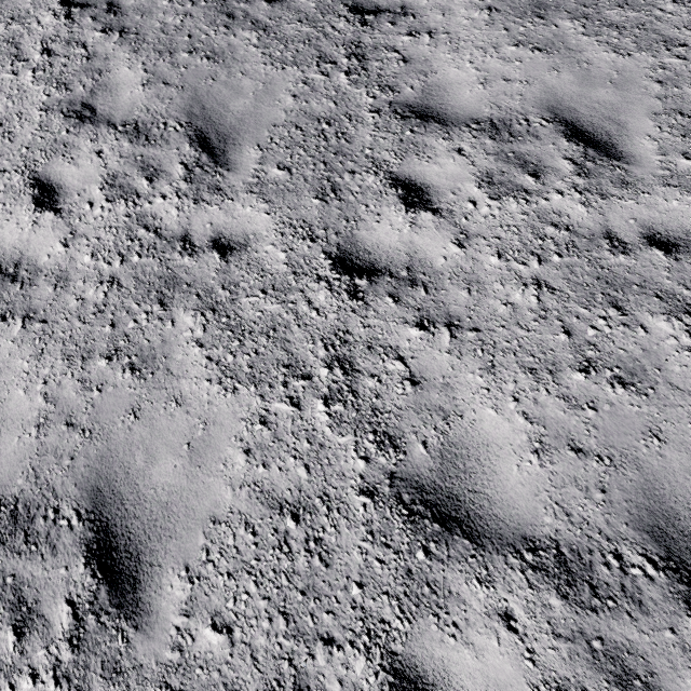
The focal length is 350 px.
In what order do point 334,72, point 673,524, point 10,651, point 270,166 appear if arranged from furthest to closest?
point 334,72 > point 270,166 > point 10,651 > point 673,524

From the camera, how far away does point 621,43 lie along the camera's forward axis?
4.14 meters

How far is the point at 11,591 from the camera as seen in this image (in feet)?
8.53

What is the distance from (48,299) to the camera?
3520mm

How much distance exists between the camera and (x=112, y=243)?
3682mm

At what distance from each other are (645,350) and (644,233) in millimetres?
1182

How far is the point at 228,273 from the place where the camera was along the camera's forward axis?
3461 mm

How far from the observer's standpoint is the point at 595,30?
168 inches

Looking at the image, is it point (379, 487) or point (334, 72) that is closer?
point (379, 487)

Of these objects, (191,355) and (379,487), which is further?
(191,355)

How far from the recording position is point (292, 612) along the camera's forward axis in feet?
7.86

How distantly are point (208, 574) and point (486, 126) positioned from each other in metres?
5.00

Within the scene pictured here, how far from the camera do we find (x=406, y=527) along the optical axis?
2508 mm

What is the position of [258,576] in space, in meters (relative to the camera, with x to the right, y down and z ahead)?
(-0.63, 1.66, 2.49)

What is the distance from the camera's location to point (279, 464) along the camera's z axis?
276 cm

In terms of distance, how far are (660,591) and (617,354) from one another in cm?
161

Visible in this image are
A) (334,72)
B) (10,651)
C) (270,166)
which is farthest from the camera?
(334,72)

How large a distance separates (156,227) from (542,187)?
13.2 ft

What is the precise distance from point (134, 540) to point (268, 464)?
1.14m

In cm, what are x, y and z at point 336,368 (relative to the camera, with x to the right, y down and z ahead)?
(-8, 20, 302)

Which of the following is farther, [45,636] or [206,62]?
[206,62]

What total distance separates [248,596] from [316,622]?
510mm

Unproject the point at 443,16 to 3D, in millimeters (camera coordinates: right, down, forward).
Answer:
(1299, -4371, 4594)
